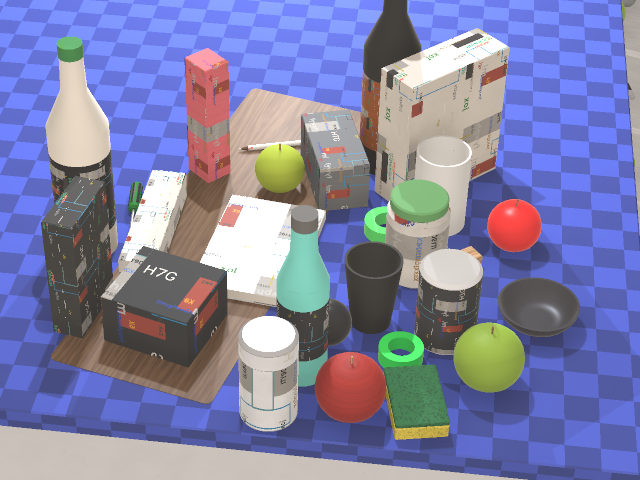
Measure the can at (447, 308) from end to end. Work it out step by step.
Real span ≈ 12.6 cm
Edge pixels: (444, 354), (453, 249)
Apparent span = √((453 - 444)² + (354 - 249)²) = 105 px
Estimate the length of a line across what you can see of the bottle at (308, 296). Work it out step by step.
Real span ≈ 5.9 cm
Edge pixels: (276, 296), (329, 296)
Apparent span = 329 - 276 = 53 px
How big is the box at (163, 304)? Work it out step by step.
Real span ≈ 14.3 cm
Edge pixels: (108, 287), (220, 323)
Apparent span = √((220 - 108)² + (323 - 287)²) = 118 px
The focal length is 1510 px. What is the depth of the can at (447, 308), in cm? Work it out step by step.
Depth = focal length · real span / apparent span = 1510 · 12.6 / 105 = 181.2 cm
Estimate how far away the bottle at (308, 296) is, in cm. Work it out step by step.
Depth = focal length · real span / apparent span = 1510 · 5.9 / 53 = 168.1 cm
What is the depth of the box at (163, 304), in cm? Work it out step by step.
Depth = focal length · real span / apparent span = 1510 · 14.3 / 118 = 183.0 cm
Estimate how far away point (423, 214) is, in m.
1.814
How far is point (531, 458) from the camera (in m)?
1.669
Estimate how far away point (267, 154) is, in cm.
200.7
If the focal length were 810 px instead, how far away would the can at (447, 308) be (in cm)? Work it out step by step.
Depth = focal length · real span / apparent span = 810 · 12.6 / 105 = 97.2 cm
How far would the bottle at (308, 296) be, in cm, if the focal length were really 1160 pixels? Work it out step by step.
Depth = focal length · real span / apparent span = 1160 · 5.9 / 53 = 129.1 cm
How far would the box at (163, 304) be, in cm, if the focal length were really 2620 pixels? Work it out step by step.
Depth = focal length · real span / apparent span = 2620 · 14.3 / 118 = 317.5 cm
